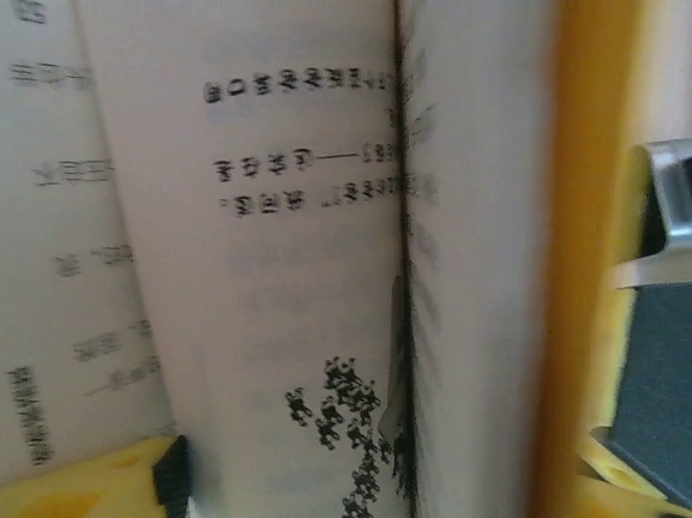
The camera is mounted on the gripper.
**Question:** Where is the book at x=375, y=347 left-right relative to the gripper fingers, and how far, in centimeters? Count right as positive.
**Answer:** 1.1

